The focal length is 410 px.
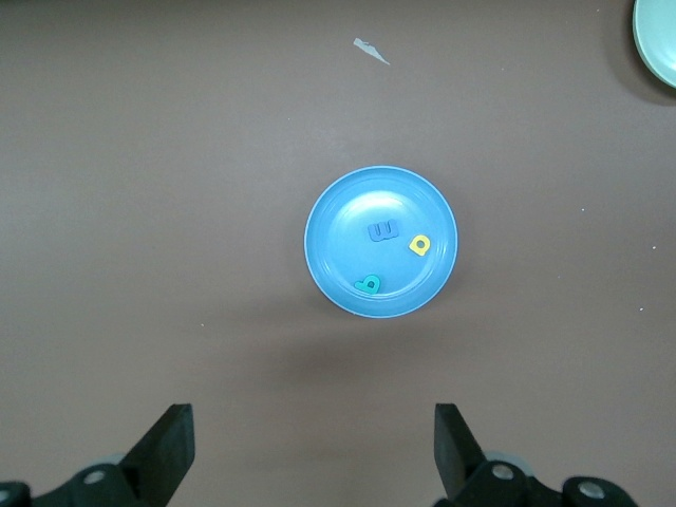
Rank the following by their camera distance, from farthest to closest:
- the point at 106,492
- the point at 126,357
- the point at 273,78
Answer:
the point at 126,357 > the point at 273,78 > the point at 106,492

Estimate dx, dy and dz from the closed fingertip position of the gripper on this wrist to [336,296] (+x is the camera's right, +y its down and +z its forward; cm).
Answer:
(0.4, -1.2, 37.7)

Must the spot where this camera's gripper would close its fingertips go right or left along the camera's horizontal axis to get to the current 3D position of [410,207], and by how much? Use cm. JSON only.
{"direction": "right", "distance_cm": 10.1}

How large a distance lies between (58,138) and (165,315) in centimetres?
27.2

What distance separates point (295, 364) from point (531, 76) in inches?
19.62

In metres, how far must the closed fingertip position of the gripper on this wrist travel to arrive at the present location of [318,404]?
0.438

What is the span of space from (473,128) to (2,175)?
2.063ft

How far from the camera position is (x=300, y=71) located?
1.732ft

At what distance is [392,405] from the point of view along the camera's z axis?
0.577m

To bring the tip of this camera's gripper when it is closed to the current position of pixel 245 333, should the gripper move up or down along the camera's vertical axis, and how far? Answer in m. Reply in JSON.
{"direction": "down", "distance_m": 0.042}

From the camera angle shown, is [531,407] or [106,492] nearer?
[106,492]

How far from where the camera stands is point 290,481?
59.0 cm

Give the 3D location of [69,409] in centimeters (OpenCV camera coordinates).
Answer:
(-38.7, 21.5, 57.7)

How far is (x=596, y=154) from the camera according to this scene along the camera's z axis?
542 millimetres

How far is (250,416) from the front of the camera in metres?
0.579

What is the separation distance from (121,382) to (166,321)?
0.367ft

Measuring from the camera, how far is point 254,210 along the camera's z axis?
0.547 meters

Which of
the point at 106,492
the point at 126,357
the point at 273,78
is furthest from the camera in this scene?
the point at 126,357

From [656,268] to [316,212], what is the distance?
47.2 centimetres

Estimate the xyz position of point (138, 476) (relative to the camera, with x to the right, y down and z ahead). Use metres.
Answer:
(-0.056, 0.061, 0.113)

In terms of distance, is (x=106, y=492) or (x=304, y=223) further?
(x=304, y=223)

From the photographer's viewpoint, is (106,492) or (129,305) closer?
(106,492)

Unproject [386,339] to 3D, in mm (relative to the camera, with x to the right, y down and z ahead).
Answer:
(62, 113, 567)

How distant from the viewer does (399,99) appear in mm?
533

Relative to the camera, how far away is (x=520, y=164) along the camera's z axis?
543 millimetres

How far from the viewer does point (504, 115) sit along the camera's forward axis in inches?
21.08

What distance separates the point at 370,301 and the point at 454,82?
1.007ft
